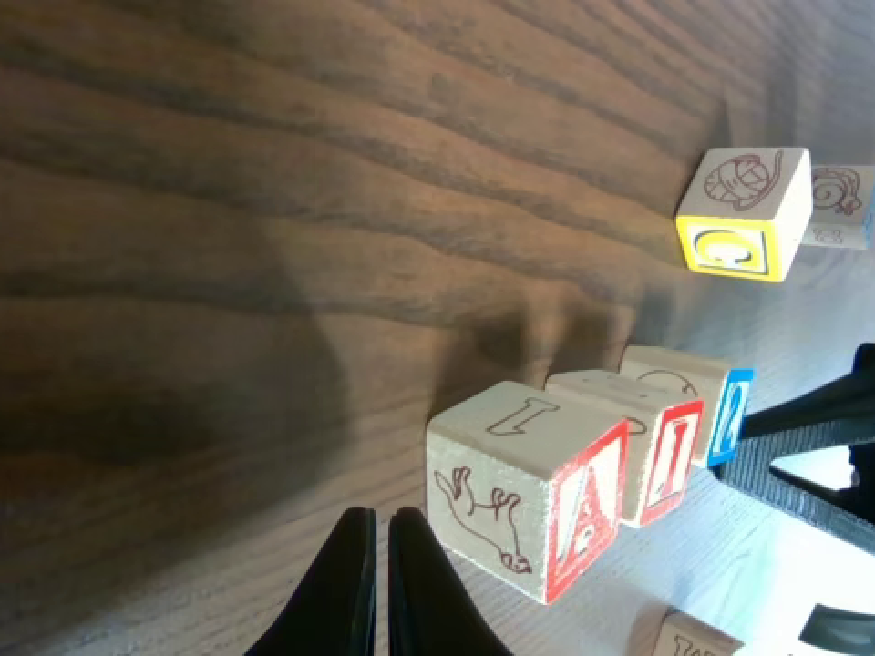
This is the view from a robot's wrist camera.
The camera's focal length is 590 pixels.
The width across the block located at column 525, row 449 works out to 4.4 centimetres.
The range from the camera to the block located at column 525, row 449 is 11.1 centimetres.
